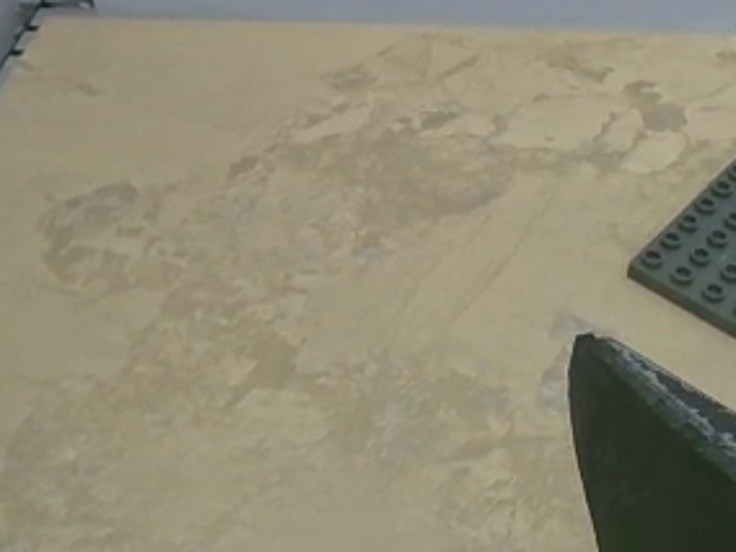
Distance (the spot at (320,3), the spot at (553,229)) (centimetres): 26
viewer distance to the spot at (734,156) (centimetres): 54
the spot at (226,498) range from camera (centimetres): 42
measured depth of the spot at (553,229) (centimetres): 51
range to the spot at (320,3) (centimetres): 68
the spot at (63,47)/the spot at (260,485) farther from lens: spot at (63,47)
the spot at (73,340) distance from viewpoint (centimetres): 48
